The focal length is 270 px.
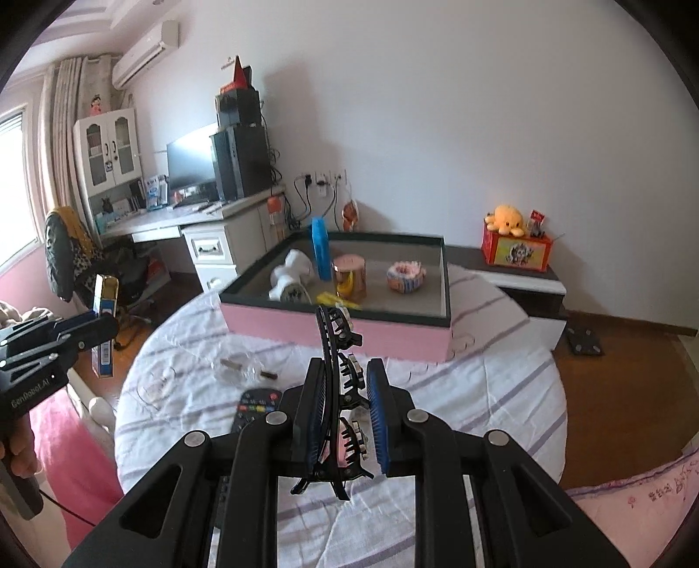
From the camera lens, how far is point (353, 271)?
352 mm

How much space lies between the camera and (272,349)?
12.18 inches

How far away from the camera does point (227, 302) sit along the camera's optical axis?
0.320 metres

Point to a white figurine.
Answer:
[290,273]

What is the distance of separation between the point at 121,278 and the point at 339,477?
1977 mm

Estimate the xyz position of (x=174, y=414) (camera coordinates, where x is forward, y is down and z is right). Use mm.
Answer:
(222, 121, -178)

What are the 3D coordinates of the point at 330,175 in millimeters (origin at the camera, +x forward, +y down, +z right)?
(1310, -648, -69)

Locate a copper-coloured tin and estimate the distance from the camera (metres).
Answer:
(349, 270), 0.350 metres

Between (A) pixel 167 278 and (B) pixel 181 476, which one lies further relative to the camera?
(A) pixel 167 278

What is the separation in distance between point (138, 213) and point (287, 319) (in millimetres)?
2192

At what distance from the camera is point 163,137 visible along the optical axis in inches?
56.32

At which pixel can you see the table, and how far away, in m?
[480,393], 0.225 m

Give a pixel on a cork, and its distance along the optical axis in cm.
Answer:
[268, 375], 26.2 cm

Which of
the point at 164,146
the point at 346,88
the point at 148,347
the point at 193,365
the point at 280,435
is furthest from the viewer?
the point at 164,146

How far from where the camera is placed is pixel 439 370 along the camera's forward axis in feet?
0.852

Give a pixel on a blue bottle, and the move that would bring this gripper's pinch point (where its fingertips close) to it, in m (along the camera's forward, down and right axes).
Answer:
[320,249], offset (0.273, -0.111, -0.036)

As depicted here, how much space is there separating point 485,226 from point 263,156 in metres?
1.170

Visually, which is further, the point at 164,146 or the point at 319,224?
the point at 164,146

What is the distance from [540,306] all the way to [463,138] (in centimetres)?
84.7

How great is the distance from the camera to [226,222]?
1034 mm

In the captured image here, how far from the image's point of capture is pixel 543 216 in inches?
40.57

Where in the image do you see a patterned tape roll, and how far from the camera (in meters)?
(405, 275), 0.378 meters

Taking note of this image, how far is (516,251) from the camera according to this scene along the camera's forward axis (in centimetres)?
102.6
